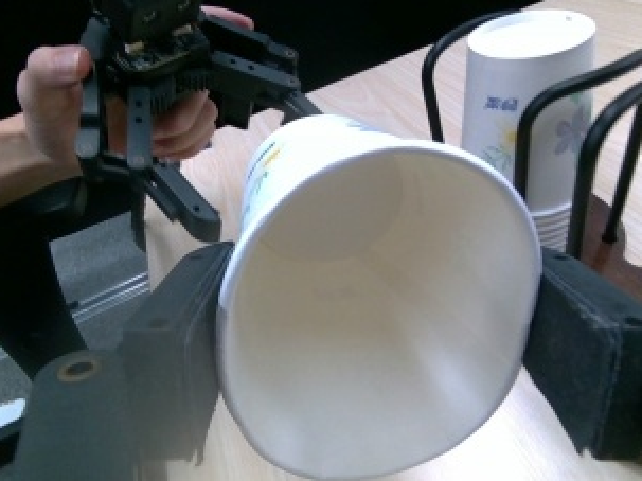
| the point at (363, 371)–the point at (134, 155) distance (mm) | 151 |
| the point at (435, 344) distance to camera (mm) | 104 |
| the point at (134, 155) depth estimate (mm) | 205 |
